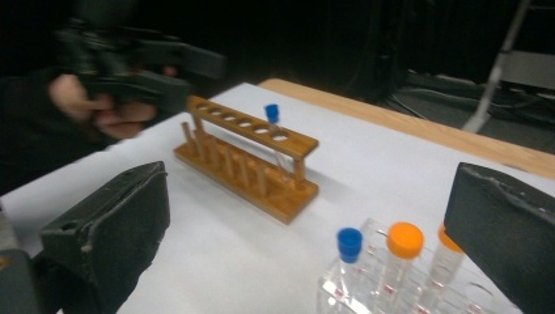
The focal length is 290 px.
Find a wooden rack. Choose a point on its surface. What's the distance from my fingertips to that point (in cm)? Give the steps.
Where the fingertips would meet: at (299, 173), depth ≈ 11.2 cm
Wooden rack: at (245, 160), depth ≈ 34.9 cm
Forward = object depth - fingertip depth = 34.9 - 11.2 = 23.7 cm
Right of the fingertips ≈ -4.7 cm
Down from the fingertips ≈ -0.2 cm
Distance = √(forward² + right² + down²) = √(23.7² + (-4.7)² + (-0.2)²) = 24.2 cm
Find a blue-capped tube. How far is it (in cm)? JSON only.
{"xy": [350, 246], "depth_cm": 17.7}
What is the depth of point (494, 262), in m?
0.072
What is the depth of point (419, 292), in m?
0.197
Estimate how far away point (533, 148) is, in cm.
136.1
